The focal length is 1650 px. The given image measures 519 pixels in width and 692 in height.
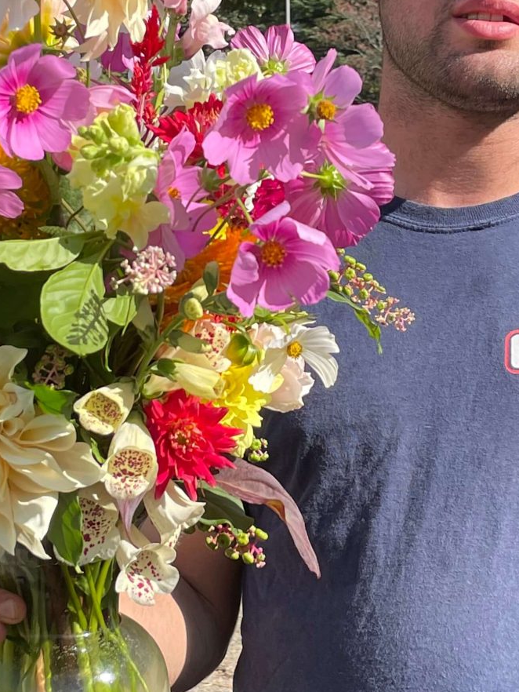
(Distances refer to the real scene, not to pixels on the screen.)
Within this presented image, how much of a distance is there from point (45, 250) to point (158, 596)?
486 millimetres

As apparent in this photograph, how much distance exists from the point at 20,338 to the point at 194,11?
0.39m

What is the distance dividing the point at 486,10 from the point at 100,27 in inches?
23.5

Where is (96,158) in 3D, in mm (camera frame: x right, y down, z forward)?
(-139, -159, 1393)

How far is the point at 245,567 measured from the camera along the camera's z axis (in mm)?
2006

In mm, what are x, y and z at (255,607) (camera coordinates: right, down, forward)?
(-5, 299, 1904)

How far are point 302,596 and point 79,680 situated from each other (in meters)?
0.33

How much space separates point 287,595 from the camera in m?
1.86

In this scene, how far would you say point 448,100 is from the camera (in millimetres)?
1934

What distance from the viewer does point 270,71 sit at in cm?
148

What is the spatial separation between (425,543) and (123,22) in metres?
0.66

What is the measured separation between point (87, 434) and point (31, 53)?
0.36 m

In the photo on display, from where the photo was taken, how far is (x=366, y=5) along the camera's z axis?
32.6m

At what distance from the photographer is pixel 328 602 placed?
1.82 meters

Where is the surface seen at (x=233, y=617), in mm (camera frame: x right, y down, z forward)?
(-33, 336, 2070)

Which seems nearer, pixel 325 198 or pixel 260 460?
pixel 325 198

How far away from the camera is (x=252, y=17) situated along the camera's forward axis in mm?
21775

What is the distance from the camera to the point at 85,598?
163 cm

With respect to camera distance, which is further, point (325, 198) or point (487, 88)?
point (487, 88)

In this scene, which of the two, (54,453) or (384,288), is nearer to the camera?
(54,453)

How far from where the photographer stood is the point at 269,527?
6.26ft
